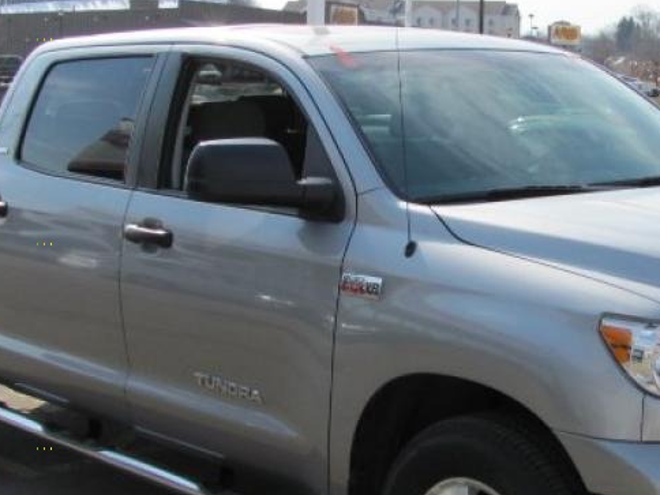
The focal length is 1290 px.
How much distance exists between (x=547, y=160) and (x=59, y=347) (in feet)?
7.14

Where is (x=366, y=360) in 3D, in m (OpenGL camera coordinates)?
(0.11, -0.34, -3.93)

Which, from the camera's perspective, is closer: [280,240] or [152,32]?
[280,240]

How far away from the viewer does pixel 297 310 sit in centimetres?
416

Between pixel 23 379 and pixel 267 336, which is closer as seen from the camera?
pixel 267 336

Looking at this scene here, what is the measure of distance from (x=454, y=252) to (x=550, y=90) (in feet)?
4.34

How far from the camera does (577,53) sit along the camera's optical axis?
5.63 meters

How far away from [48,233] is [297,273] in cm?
153

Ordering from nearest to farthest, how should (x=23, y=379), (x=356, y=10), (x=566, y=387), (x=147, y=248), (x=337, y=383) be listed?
1. (x=566, y=387)
2. (x=337, y=383)
3. (x=147, y=248)
4. (x=23, y=379)
5. (x=356, y=10)

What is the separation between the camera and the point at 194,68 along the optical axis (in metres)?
4.99

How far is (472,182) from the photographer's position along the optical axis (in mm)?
4167

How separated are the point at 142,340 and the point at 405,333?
4.52 ft

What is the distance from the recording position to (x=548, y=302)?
3455 mm

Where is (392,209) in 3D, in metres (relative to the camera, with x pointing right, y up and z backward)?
(0.19, 0.12, -4.01)

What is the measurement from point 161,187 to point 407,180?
1.16 meters

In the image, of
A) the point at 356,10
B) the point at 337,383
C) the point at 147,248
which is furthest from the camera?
the point at 356,10

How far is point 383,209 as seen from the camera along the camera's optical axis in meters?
4.02

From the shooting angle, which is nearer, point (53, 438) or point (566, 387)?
point (566, 387)

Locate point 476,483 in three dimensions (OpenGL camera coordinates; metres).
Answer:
(0.41, -0.67, -3.62)

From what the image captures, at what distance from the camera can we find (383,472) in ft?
13.5

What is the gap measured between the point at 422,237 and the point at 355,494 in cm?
88

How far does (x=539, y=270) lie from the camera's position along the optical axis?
3543 mm

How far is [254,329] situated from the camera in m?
4.33
